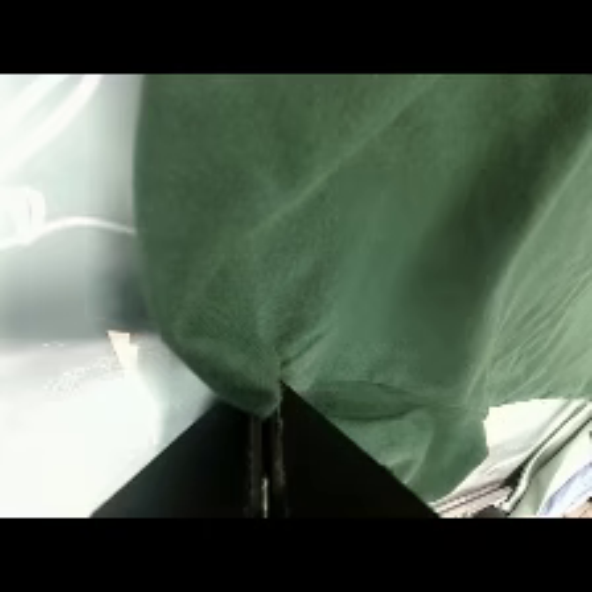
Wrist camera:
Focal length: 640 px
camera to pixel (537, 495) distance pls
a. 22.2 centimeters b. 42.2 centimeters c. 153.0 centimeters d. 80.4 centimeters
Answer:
d
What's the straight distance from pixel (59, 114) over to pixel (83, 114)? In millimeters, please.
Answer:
4 millimeters.
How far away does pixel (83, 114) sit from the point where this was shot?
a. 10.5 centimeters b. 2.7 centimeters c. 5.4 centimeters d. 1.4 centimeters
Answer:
a
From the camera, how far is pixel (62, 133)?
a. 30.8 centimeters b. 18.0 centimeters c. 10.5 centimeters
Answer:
c
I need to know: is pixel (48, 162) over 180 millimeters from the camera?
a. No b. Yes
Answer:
a
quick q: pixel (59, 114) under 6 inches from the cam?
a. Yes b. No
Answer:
a
